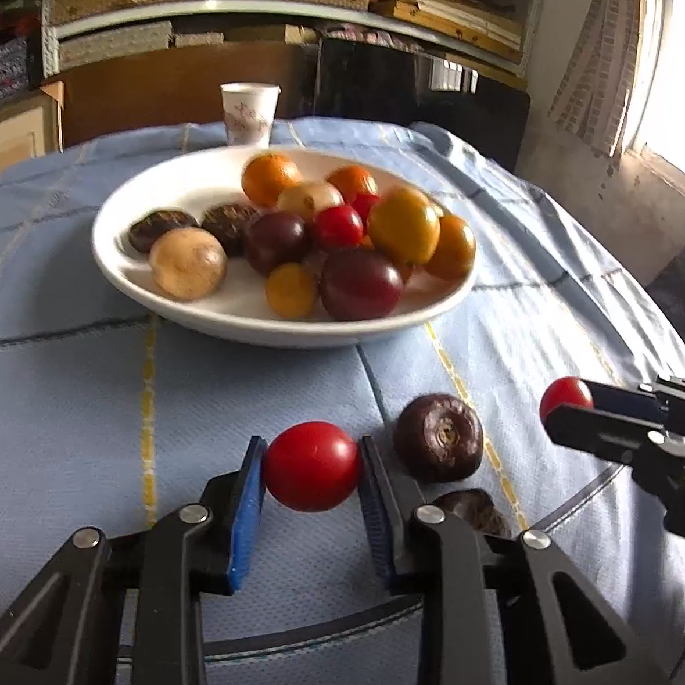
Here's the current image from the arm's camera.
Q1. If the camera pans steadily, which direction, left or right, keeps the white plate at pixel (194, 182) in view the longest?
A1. Left

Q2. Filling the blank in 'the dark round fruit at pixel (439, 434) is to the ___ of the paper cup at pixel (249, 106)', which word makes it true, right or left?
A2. Right

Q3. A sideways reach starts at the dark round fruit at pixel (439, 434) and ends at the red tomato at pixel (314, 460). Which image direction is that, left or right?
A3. Left

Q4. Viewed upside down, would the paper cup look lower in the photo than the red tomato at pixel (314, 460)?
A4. Yes

